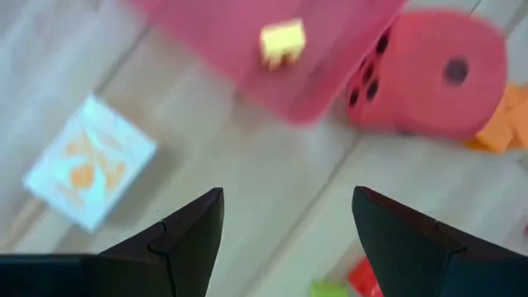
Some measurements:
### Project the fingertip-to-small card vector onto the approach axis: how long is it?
about 10.3 cm

